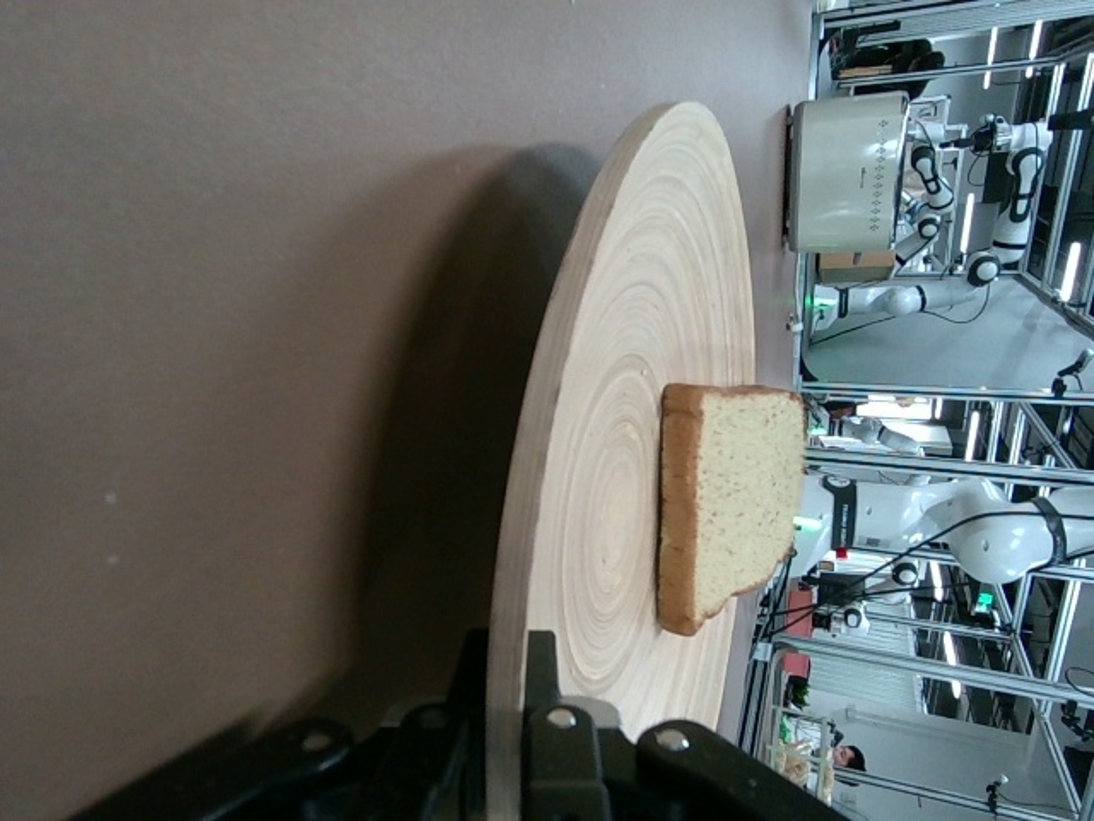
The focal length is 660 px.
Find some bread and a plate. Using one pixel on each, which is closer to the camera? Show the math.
Bread: pixel (725, 507), depth ≈ 31.6 cm
Plate: pixel (616, 430), depth ≈ 24.7 cm
Comparison: 24.7 < 31.6
Closer: plate
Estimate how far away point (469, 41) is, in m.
0.162
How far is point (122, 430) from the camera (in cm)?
8.7
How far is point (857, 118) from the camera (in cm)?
103.7
